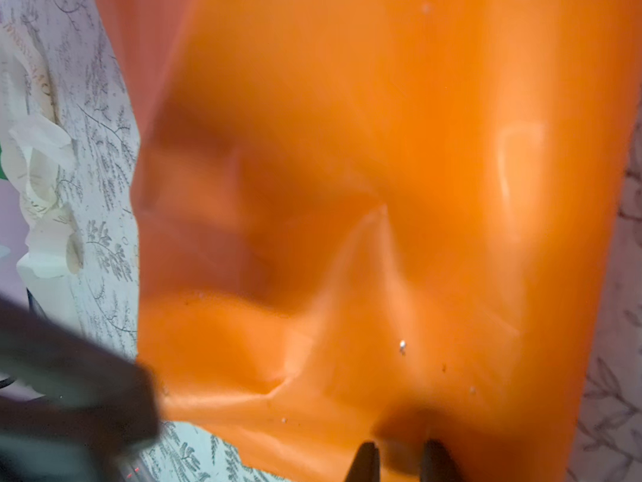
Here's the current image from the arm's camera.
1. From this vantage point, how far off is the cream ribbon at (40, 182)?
The camera is 41.0 cm from the cream ribbon at (40, 182).
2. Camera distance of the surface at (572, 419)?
6.2 cm, roughly.
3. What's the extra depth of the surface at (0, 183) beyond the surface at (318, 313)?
Approximately 55.6 cm.
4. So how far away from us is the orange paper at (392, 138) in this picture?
6.7 cm or so.
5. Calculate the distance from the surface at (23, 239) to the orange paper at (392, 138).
~74.8 cm
